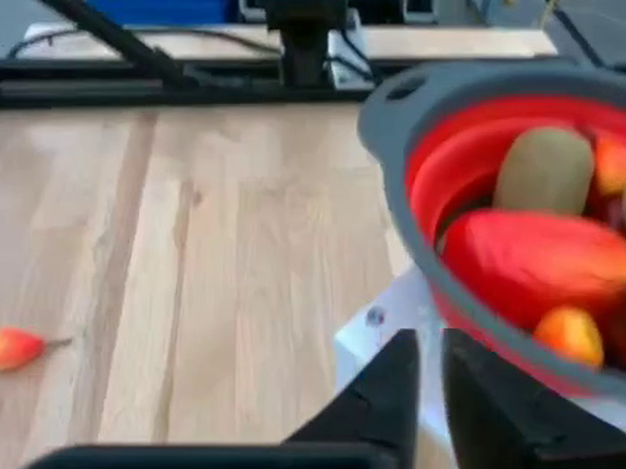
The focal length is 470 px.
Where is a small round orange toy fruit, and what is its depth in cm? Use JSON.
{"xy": [566, 331], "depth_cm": 20.2}
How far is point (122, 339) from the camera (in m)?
0.377
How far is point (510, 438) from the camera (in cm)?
6.3
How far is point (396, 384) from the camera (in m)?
0.076
